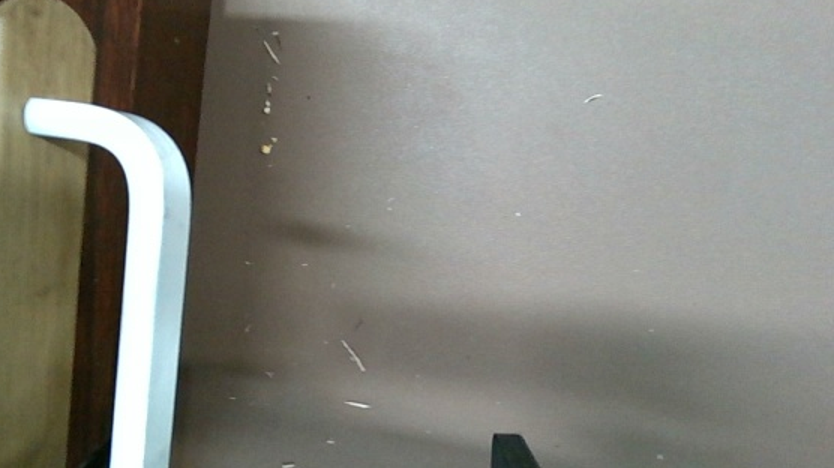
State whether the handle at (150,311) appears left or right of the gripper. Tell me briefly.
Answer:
The handle at (150,311) is positioned to the gripper's left.
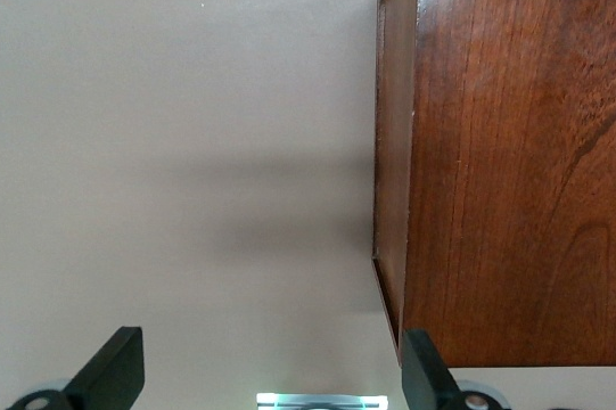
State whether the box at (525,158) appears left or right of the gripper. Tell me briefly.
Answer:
The box at (525,158) is positioned to the gripper's right.
